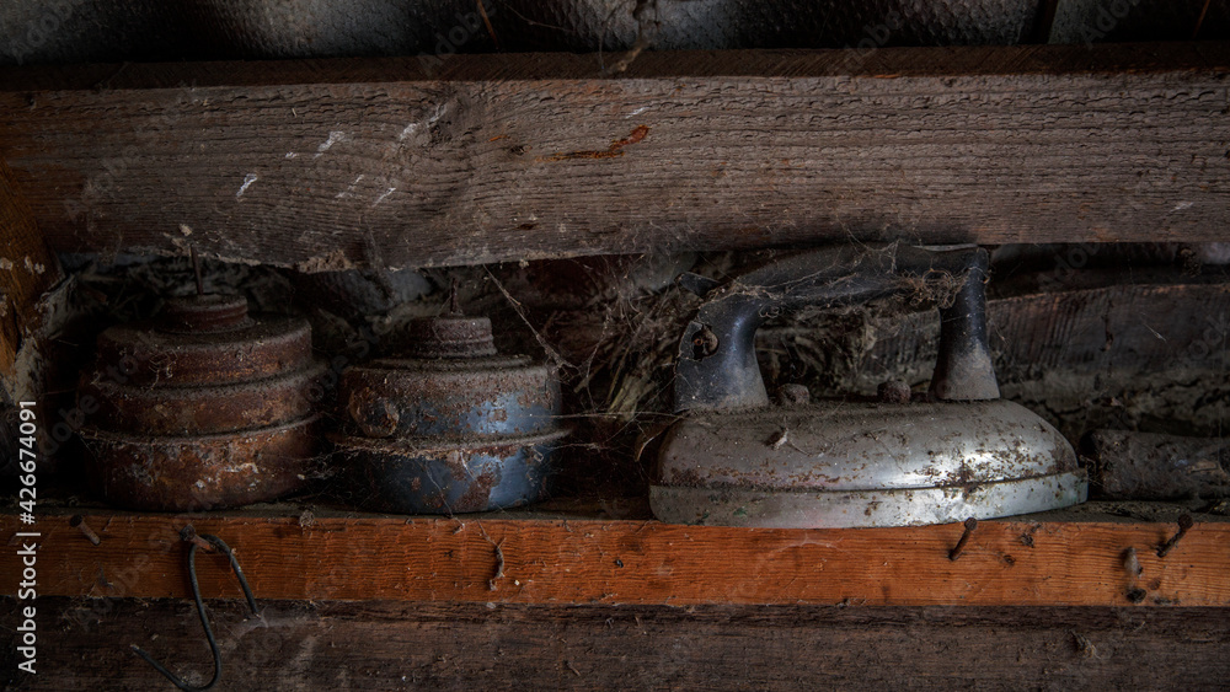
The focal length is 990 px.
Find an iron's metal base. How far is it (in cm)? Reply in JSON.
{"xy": [864, 504], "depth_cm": 46.4}
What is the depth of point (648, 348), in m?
0.570
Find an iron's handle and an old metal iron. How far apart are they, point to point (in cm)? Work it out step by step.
Iron's handle: at (830, 283), depth ≈ 51.8 cm
Old metal iron: at (853, 436), depth ≈ 47.8 cm
Gap in the image plane ≈ 7.6 cm
Depth gap = 51.8 - 47.8 = 4.0 cm
Straight-line distance = √(gap in the image plane² + depth gap²) = √(7.6² + 4.0²) = 8.6 cm
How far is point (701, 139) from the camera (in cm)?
48.6
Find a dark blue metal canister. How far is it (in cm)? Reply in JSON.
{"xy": [449, 424], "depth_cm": 49.2}
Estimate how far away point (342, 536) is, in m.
0.499
